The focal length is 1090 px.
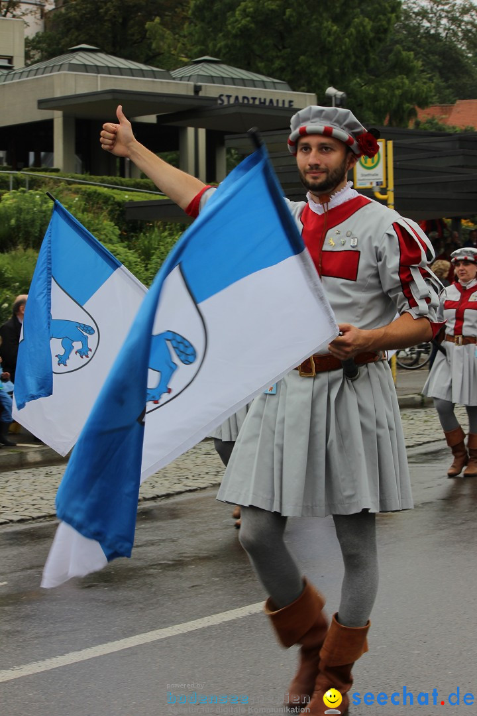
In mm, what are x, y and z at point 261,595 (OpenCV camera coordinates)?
(116, 1204, 5551)

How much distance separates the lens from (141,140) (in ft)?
142

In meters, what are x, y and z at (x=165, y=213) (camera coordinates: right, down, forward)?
(-1.52, -2.99, 22.69)

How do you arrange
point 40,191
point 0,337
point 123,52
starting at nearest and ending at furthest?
point 0,337 → point 40,191 → point 123,52

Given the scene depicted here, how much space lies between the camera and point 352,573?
3812 mm

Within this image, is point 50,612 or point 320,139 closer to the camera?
point 320,139

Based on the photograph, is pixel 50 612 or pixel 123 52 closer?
pixel 50 612

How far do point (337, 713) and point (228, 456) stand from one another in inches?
152

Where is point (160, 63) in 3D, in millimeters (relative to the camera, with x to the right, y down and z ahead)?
(-4299, -16225, 60281)

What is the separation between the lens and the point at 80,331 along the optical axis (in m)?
5.42

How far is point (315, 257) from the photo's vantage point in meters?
3.81

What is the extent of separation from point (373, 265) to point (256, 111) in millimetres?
31444

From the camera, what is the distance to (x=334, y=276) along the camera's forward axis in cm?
375

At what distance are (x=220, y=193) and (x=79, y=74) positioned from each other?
35.4 m

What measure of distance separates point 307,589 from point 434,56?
7581 cm

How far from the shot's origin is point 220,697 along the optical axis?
13.3ft

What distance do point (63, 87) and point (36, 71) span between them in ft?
7.26

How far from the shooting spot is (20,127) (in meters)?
40.8

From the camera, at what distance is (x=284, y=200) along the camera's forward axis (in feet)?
11.9

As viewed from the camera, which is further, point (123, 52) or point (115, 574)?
point (123, 52)

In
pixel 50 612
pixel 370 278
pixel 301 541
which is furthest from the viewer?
pixel 301 541

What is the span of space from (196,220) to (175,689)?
181 cm

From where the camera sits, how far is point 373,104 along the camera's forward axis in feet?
162
